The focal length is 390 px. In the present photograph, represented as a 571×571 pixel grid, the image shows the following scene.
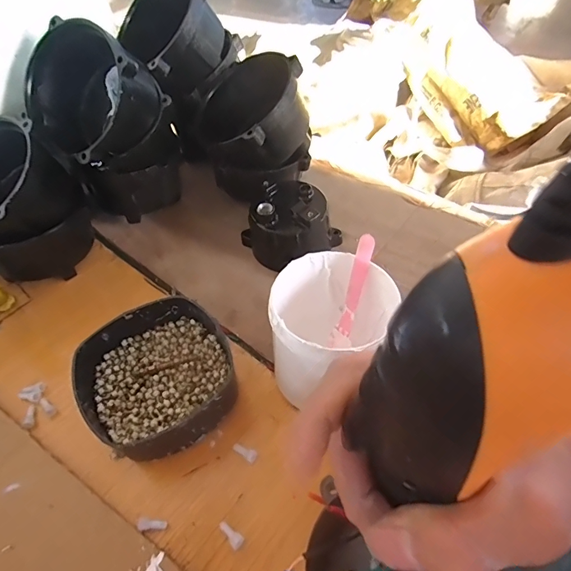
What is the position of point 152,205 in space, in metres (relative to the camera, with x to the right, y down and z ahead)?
(-0.163, -0.099, 0.483)

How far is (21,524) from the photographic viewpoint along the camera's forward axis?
289 millimetres

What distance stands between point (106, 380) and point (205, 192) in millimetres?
295

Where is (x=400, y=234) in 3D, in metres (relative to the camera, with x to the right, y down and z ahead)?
(0.134, -0.060, 0.458)

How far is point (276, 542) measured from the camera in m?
0.28

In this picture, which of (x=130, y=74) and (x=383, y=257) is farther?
(x=383, y=257)

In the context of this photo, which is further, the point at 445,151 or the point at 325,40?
the point at 325,40

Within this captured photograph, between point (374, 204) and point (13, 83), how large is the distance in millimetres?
437

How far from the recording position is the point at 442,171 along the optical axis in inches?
53.03

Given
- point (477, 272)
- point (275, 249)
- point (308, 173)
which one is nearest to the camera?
point (477, 272)

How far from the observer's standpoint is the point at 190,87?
48.7 cm

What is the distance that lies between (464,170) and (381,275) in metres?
1.14

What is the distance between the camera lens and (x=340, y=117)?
1368 millimetres

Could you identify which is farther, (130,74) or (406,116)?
(406,116)

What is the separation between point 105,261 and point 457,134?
4.238 ft

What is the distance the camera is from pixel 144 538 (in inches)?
11.06

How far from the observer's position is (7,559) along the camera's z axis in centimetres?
27.5

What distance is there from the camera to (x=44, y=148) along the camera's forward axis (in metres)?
0.40

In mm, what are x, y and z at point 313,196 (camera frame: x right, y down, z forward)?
(31, -98, 432)

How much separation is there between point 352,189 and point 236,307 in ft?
0.75

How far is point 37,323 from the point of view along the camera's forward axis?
0.42 meters

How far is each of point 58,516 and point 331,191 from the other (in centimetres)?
43.7

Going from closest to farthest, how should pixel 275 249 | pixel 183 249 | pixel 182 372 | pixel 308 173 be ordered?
pixel 182 372 < pixel 275 249 < pixel 183 249 < pixel 308 173
